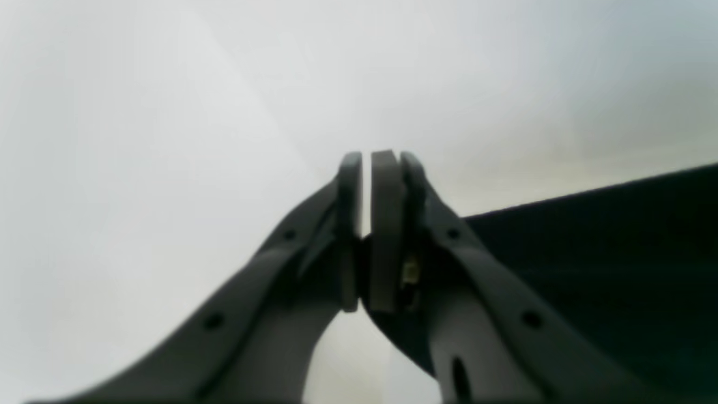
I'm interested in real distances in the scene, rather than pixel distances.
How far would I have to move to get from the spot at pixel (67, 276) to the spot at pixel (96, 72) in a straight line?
27.0 cm
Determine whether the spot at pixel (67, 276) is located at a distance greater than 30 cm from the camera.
yes
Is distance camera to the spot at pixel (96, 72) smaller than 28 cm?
no
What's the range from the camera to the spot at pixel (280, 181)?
74.7 cm
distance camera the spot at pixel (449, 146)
69.2 cm
